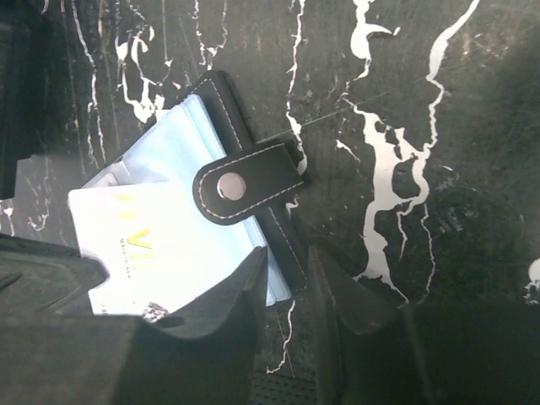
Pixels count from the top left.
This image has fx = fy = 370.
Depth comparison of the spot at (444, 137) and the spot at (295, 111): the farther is the spot at (295, 111).
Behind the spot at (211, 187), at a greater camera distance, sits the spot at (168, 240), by 6.3 cm.
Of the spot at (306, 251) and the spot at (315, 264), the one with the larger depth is the spot at (306, 251).
